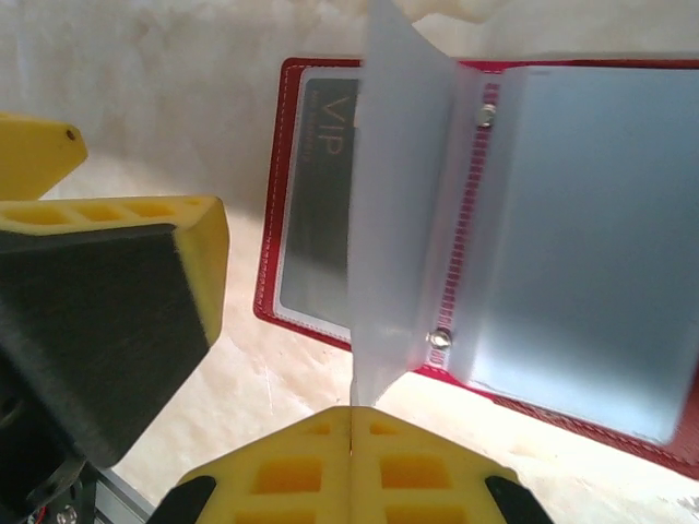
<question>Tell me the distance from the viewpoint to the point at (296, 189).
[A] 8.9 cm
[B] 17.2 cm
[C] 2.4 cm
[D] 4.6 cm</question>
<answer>B</answer>
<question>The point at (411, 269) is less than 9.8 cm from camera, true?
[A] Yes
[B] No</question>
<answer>B</answer>
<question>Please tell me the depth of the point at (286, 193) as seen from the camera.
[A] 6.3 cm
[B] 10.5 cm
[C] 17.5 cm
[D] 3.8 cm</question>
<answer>C</answer>
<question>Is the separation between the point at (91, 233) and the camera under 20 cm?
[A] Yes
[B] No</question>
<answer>A</answer>
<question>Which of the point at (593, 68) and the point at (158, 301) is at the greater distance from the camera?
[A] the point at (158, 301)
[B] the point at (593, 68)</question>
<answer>B</answer>
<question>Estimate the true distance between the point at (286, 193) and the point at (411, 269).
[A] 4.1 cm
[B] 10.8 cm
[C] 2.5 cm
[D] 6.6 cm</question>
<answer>D</answer>
